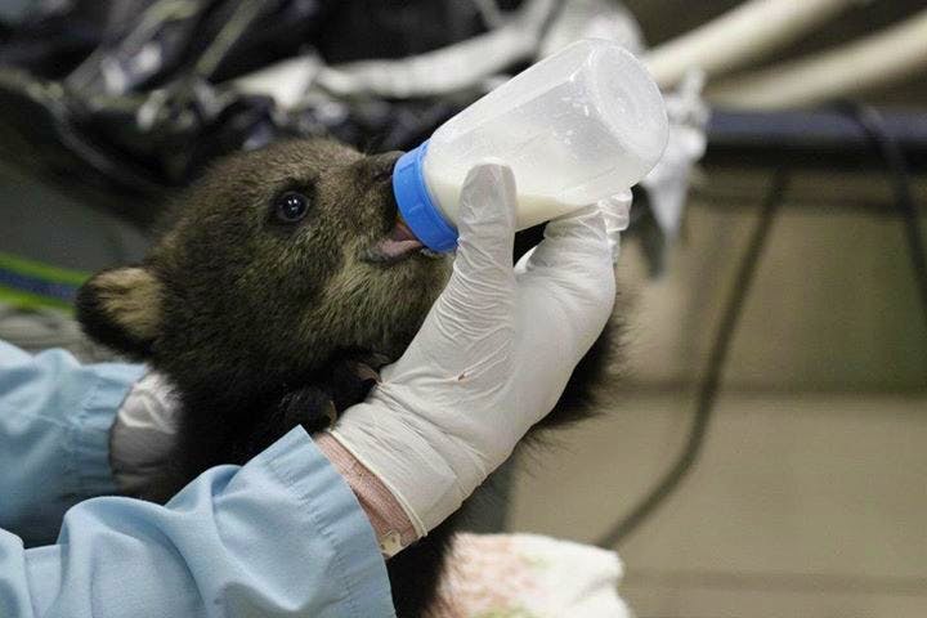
Query: How wide must the gripper open to fit around the baby bottle @ 542,139?
Result: 6.5 cm.
Query: What size is the bottle neck along its longest edge?
Result: 4.8 cm.
Query: What's the grasp width for the latex glove @ 483,353?
Result: 8.1 cm.
